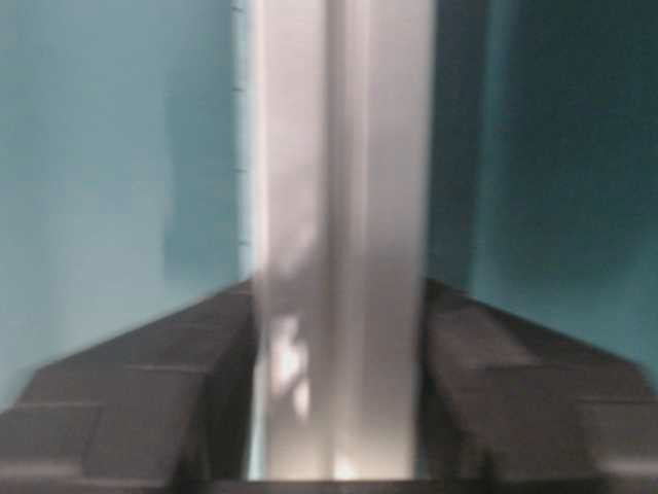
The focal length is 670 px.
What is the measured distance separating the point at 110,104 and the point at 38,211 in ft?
0.11

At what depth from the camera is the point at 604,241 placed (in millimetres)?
169

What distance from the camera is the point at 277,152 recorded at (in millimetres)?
109

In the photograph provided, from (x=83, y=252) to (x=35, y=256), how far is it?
1.3 cm

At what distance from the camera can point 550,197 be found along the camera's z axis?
0.17m

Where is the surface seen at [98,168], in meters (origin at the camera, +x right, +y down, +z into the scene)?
(-0.056, -0.022, 0.166)

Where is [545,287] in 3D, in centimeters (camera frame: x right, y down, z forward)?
(5.7, 0.8, 17.2)

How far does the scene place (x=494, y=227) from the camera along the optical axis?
16.8 centimetres

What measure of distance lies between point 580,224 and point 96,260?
4.88 inches

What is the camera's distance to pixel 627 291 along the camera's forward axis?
17.2 centimetres

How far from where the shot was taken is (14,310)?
177mm

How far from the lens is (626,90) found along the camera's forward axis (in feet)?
0.52

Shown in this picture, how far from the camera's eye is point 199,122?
162mm

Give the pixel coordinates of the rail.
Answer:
(339, 155)
